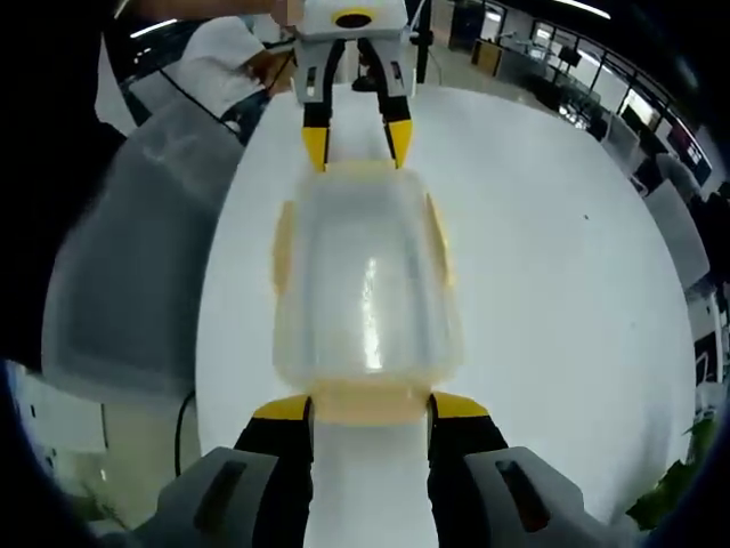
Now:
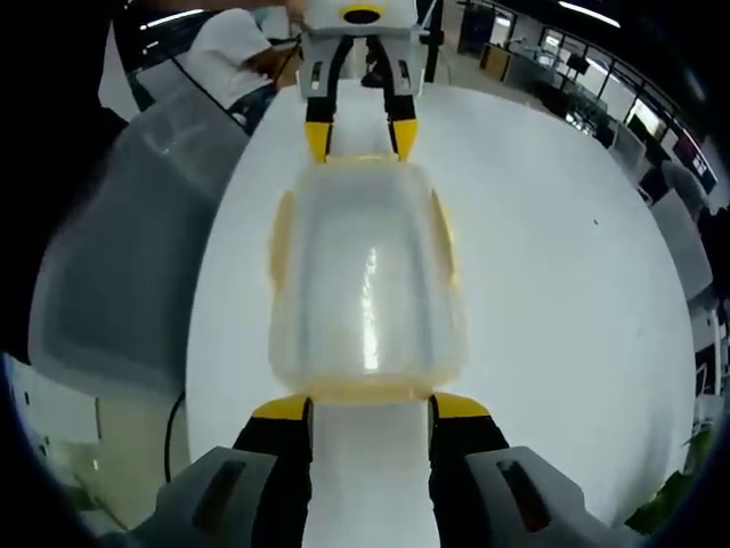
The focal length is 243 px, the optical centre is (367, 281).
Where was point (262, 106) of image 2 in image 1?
[257, 112]
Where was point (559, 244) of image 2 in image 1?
[553, 241]
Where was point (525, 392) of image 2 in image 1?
[521, 387]
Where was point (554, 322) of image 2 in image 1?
[549, 318]
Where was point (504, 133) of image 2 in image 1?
[497, 131]
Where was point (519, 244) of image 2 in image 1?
[513, 243]
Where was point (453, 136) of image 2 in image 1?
[446, 137]
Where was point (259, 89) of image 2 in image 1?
[252, 96]
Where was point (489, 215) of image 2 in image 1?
[483, 215]
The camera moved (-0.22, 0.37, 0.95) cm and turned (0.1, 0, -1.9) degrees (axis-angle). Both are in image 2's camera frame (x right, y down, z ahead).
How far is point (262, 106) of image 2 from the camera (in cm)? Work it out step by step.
Same point in image 1: (257, 112)
Lens distortion: too large to triangulate
Depth by eye ≈ 59.4 cm
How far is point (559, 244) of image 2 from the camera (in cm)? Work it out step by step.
Same point in image 1: (553, 241)
Lens distortion: too large to triangulate
Depth by eye ≈ 24.8 cm
